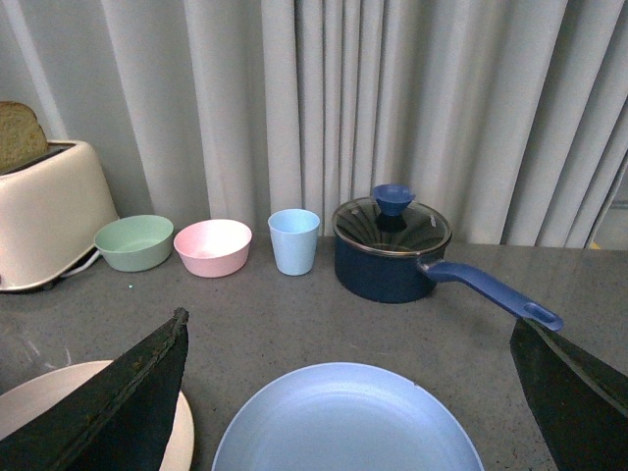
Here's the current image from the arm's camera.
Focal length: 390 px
Q1. Compute the distance between the fingertips and the long handle at (442,270).
A1. approximately 15.8 in

